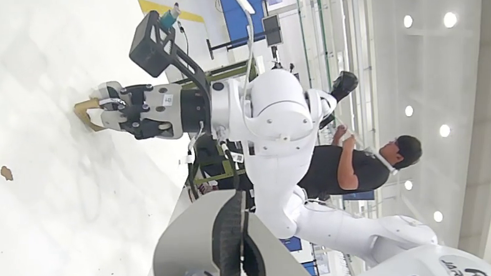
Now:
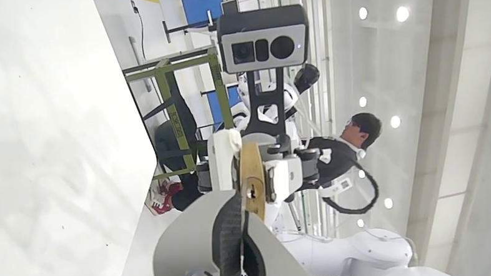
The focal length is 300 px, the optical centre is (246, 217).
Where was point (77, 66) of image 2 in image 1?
[131, 68]
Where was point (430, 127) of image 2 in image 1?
[481, 134]
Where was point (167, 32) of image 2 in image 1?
[211, 49]
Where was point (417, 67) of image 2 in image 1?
[466, 73]
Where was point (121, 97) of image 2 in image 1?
hidden
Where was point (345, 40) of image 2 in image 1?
[389, 49]
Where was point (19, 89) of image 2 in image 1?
[87, 81]
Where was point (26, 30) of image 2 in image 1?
[93, 37]
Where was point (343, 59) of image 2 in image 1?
[387, 68]
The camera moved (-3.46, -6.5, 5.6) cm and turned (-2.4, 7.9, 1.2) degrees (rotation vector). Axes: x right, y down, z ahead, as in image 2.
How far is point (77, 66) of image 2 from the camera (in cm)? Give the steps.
Match in image 1: (131, 68)
Lens distortion: too large to triangulate
Depth ≈ 46.0 cm
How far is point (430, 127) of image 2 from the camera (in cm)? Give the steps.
Match in image 1: (481, 134)
Lens distortion: too large to triangulate
Depth ≈ 410.0 cm
